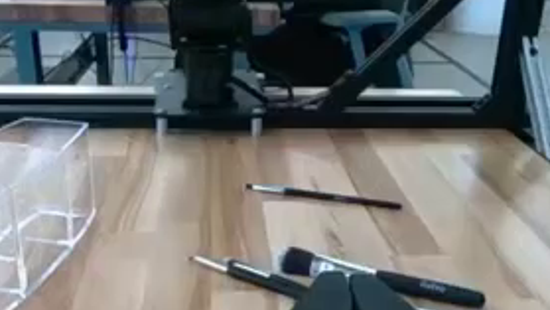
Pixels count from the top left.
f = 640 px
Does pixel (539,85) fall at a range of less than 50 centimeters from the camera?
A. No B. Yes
A
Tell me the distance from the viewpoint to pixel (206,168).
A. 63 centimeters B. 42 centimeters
A
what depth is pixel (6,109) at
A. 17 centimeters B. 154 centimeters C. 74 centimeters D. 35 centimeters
C
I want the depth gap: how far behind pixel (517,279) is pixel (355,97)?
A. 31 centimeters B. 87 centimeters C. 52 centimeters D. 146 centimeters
A
